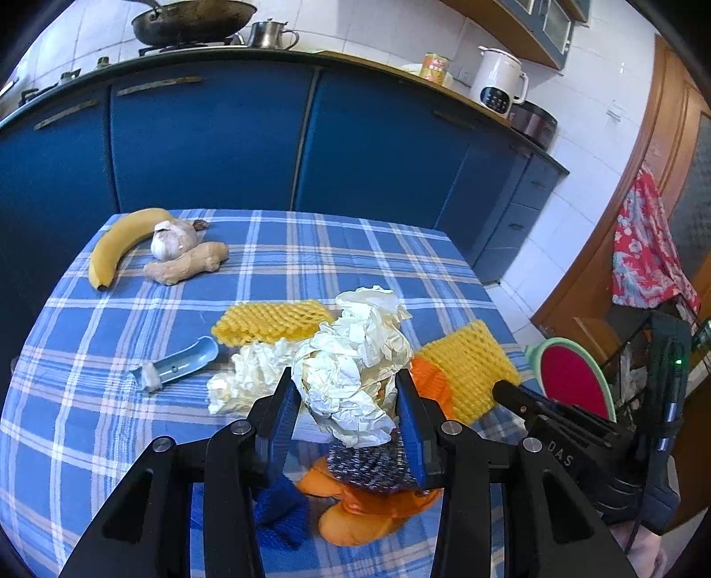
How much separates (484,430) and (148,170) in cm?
61.4

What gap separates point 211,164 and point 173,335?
0.378 metres

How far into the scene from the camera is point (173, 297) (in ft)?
0.721

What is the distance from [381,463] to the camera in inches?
4.70

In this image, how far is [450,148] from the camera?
0.616 m

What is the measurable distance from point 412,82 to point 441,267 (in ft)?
1.388

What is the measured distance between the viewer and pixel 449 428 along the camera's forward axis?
0.242 ft

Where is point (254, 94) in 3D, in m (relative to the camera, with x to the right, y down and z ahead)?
(-0.166, -0.365, 0.355)

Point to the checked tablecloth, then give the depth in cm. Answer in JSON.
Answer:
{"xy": [311, 258], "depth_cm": 29.7}

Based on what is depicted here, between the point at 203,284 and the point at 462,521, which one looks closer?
the point at 462,521

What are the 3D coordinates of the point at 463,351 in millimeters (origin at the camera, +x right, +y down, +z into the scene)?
(99, 41, 222)

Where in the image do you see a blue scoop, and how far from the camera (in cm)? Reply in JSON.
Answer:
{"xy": [178, 365], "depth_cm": 17.5}

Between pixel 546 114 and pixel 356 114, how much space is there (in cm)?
102.6

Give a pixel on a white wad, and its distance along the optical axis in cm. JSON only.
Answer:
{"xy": [249, 378], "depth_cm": 14.3}

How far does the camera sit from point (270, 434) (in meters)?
0.072

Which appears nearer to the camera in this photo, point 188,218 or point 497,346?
point 497,346

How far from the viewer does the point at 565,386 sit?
1.196ft

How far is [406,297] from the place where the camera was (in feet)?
0.947

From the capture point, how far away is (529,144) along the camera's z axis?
2.263ft

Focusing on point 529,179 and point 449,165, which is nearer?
point 449,165

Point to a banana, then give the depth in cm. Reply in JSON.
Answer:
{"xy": [120, 245], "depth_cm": 22.3}
